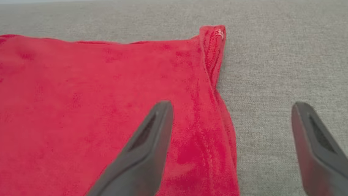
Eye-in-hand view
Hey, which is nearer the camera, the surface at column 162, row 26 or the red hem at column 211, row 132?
That's the red hem at column 211, row 132.
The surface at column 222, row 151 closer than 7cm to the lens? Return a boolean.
False
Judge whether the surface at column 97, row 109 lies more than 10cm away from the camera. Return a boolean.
True
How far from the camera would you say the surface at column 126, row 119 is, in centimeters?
Looks like 19.6cm.
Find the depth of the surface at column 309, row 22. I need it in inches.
Roughly 10.3in.
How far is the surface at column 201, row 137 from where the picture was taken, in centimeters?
The camera is 17.4cm from the surface at column 201, row 137.
